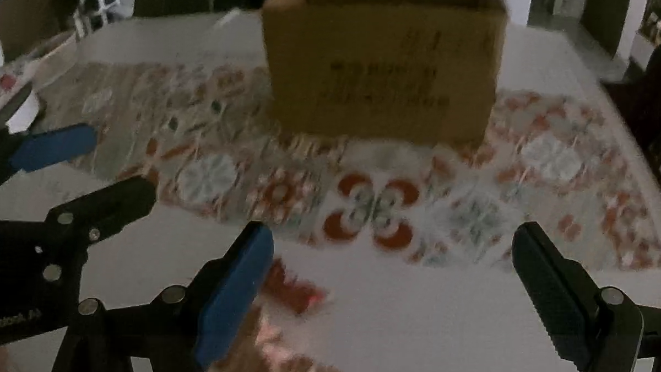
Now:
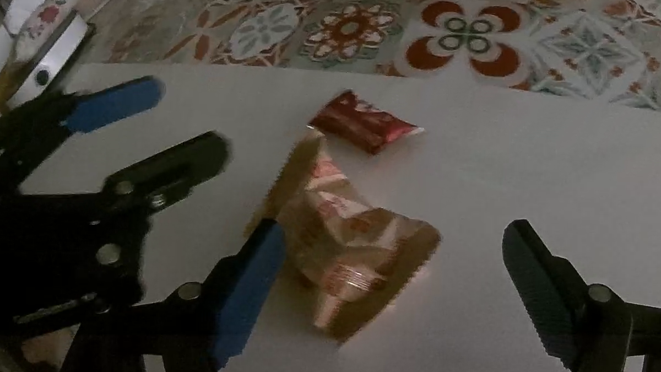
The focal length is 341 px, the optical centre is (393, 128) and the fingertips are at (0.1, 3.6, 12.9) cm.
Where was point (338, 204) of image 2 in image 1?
[276, 352]
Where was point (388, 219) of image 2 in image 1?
[309, 364]
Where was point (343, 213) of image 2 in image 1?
[280, 358]
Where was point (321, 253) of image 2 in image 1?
out of view
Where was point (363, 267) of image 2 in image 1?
out of view
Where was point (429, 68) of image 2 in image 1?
[341, 239]
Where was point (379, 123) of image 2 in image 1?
[302, 289]
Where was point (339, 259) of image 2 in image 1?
out of view
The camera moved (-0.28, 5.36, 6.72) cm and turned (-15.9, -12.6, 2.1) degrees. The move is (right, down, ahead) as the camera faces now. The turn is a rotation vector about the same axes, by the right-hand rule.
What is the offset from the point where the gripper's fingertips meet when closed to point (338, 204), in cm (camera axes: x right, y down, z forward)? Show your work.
Match in image 1: (276, 352)
Lens distortion: too large to triangulate
Depth by eye: about 13.1 cm
Right of the camera = (x - centre x) * depth / focal length = (338 - 393) * 13.1 / 341 = -2.1 cm
Down from the camera = (y - centre y) * depth / focal length = (204 - 128) * 13.1 / 341 = 2.9 cm
From the fingertips = (right, down, depth) - fingertips = (-2.1, 2.9, 13.1) - (0.1, 3.6, 12.9) = (-2.2, -0.7, 0.2) cm
Between the fingers? maybe
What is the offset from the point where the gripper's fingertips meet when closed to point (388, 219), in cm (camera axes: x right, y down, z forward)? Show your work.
Match in image 1: (309, 364)
Lens distortion: too large to triangulate
Depth by eye: about 12.6 cm
Right of the camera = (x - centre x) * depth / focal length = (388 - 393) * 12.6 / 341 = -0.2 cm
Down from the camera = (y - centre y) * depth / focal length = (219 - 128) * 12.6 / 341 = 3.4 cm
From the fingertips = (right, down, depth) - fingertips = (-0.2, 3.4, 12.6) - (0.1, 3.6, 12.9) = (-0.3, -0.2, -0.3) cm
Between the fingers? yes
